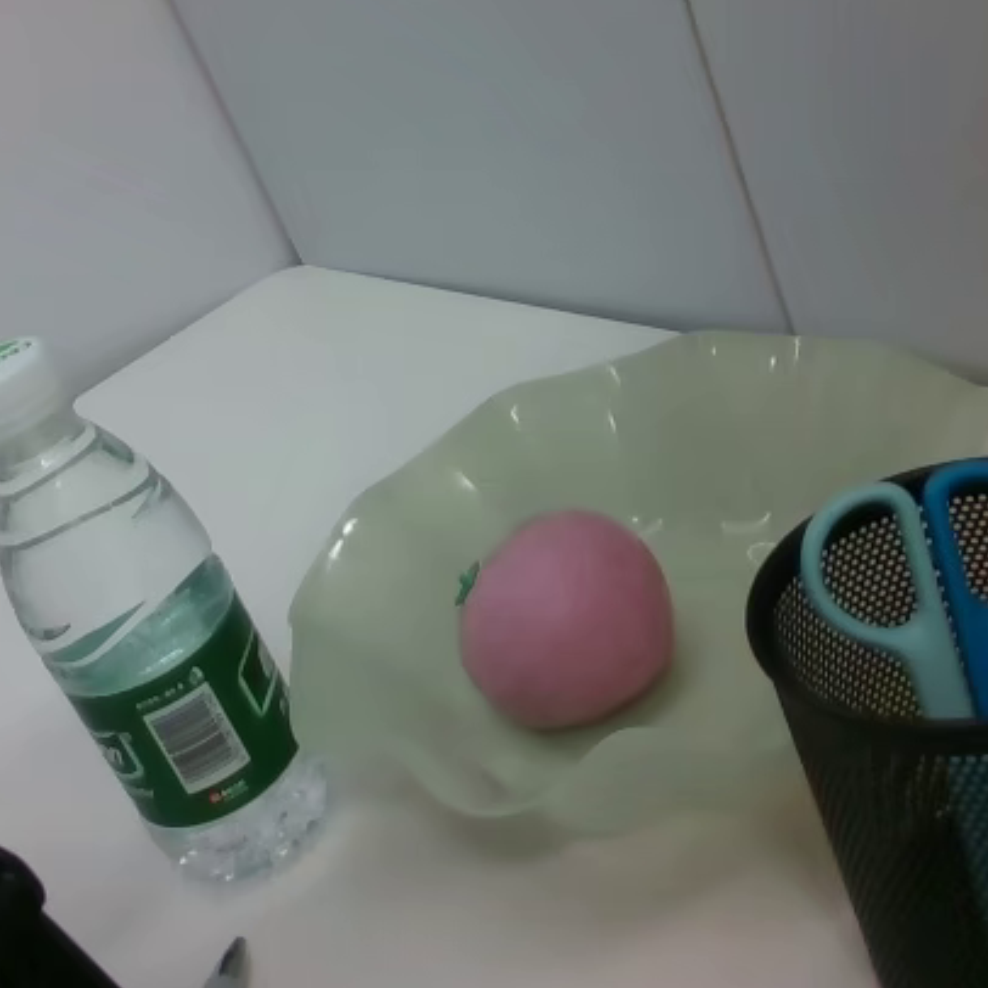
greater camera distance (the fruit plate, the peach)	the fruit plate
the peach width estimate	6.6cm
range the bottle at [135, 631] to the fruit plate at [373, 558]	11.1cm
